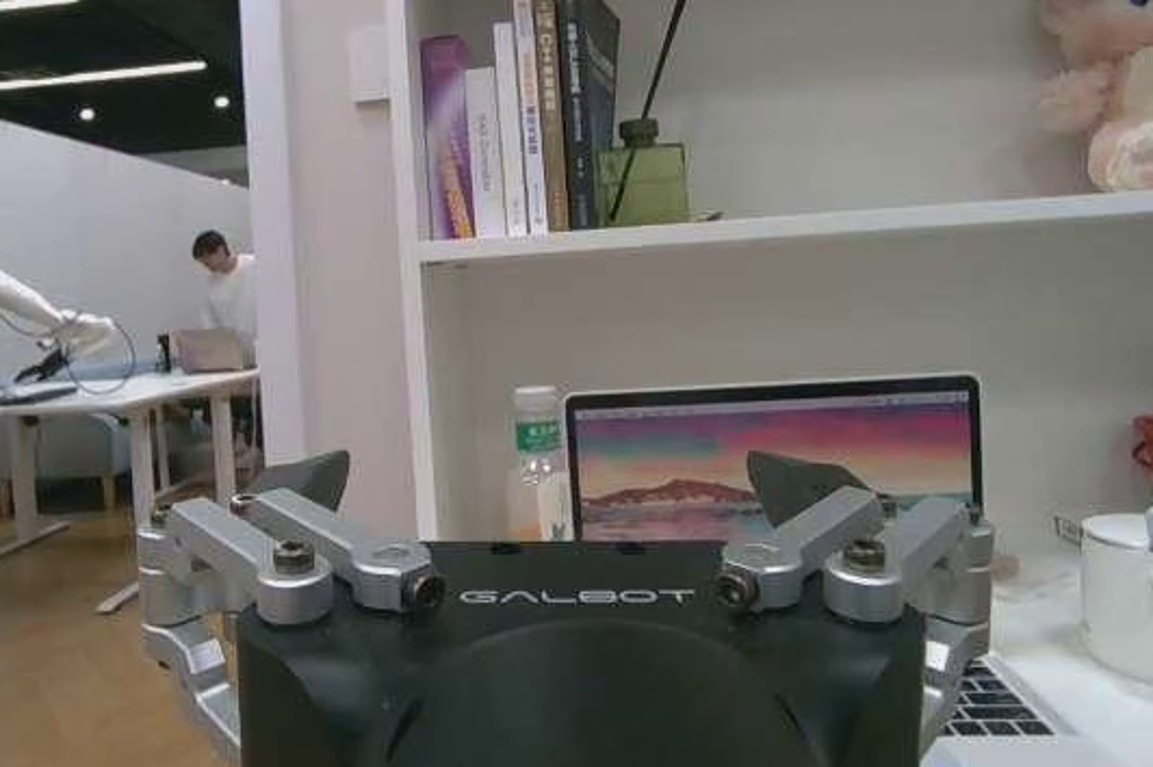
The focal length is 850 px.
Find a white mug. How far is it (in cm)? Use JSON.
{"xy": [1136, 553], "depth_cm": 56.9}
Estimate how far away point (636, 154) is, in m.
0.85
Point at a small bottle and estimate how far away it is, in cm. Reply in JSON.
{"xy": [538, 488], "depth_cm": 74.5}
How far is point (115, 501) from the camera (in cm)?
428.0
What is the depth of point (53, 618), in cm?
283.8
